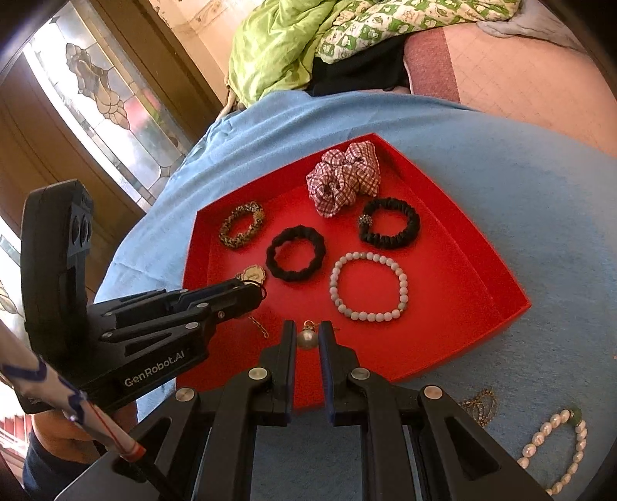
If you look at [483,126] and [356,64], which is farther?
[356,64]

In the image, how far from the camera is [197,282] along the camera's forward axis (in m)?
0.220

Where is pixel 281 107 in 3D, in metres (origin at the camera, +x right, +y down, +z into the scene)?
(-0.053, -0.361, 0.451)

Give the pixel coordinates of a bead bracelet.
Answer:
(368,285)

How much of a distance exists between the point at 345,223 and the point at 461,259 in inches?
4.21

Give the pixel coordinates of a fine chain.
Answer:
(480, 405)

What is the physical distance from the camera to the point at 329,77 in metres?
0.416

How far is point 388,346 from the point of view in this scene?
0.459 feet

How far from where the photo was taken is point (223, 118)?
571mm

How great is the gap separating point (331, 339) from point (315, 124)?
0.376 m

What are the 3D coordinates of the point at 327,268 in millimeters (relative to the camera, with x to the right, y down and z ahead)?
(19, 2, 192)

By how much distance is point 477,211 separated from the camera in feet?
0.548

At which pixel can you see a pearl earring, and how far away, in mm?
(307,338), 117 mm

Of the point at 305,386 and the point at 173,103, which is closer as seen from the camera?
the point at 305,386

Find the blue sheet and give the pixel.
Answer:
[521, 200]

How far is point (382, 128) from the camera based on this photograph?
293mm

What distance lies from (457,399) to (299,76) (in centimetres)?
64.3

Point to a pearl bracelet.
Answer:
(555, 447)

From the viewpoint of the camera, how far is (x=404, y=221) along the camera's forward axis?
18.9 centimetres

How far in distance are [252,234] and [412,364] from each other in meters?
0.195

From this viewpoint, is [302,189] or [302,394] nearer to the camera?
[302,394]

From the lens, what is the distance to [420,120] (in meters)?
0.280
